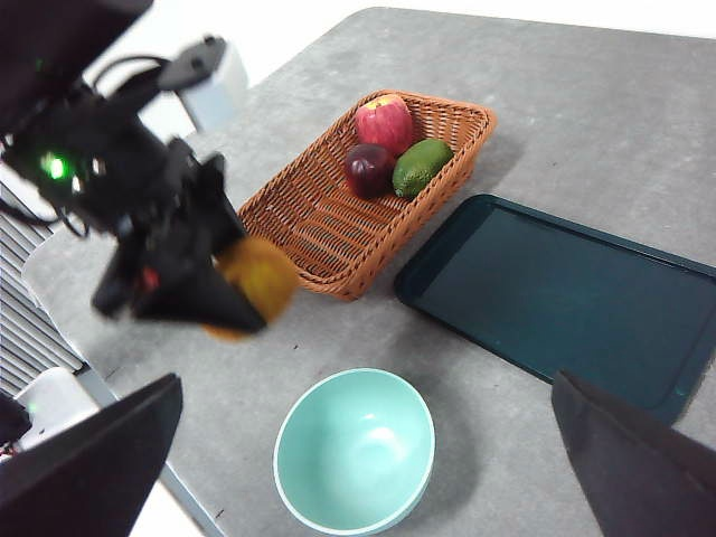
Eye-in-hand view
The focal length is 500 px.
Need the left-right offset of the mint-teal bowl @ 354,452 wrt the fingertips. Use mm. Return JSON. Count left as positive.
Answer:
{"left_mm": 11}
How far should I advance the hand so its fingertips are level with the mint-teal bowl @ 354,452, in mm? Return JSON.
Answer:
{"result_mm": 225}
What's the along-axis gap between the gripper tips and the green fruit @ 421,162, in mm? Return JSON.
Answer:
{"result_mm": 442}
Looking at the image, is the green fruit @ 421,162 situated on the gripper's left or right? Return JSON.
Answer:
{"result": "right"}
